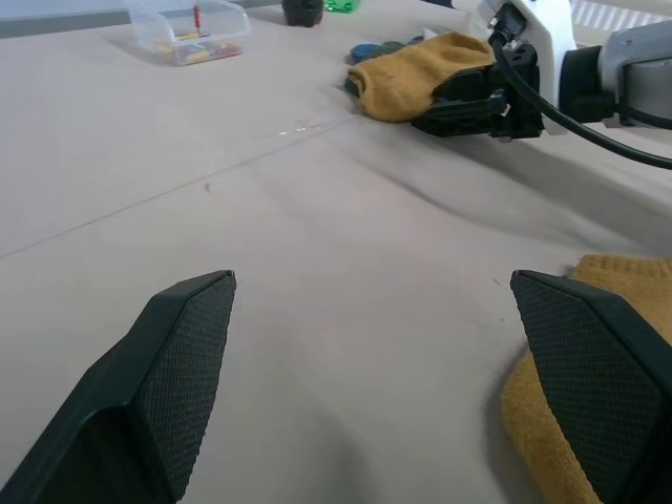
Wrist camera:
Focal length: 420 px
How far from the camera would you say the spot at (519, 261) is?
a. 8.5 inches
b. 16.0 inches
a

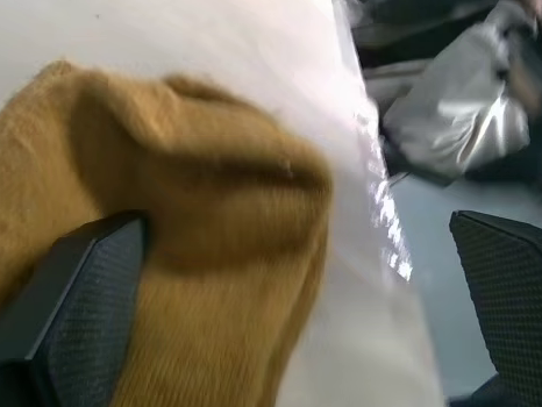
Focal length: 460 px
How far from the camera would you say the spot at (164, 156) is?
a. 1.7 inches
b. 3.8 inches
b

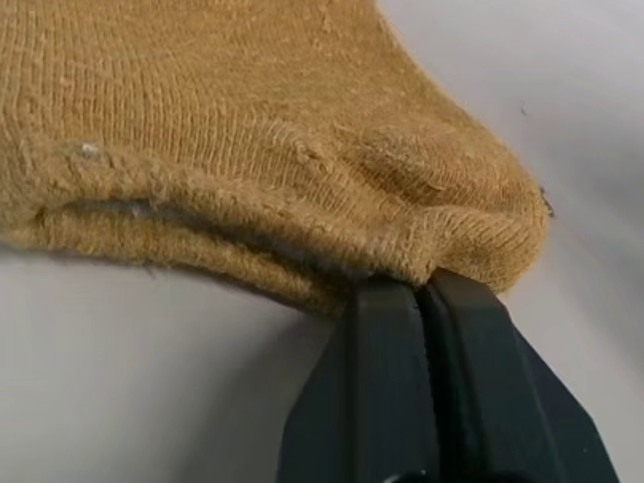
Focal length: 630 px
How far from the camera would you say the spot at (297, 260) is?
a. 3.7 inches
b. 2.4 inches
a

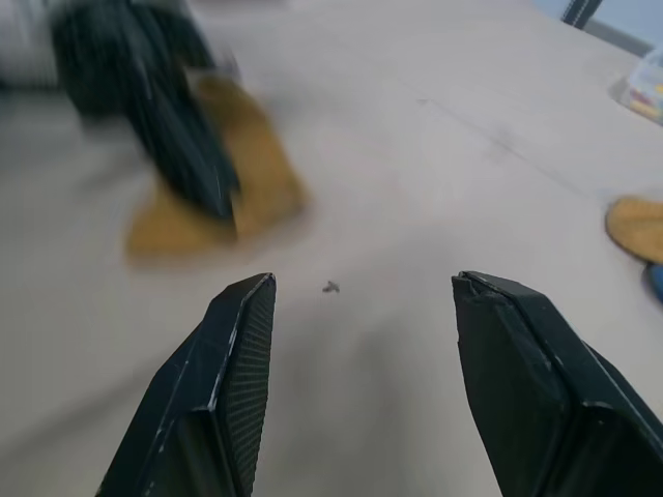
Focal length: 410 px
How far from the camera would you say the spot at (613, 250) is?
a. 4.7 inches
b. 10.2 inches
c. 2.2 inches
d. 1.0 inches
b

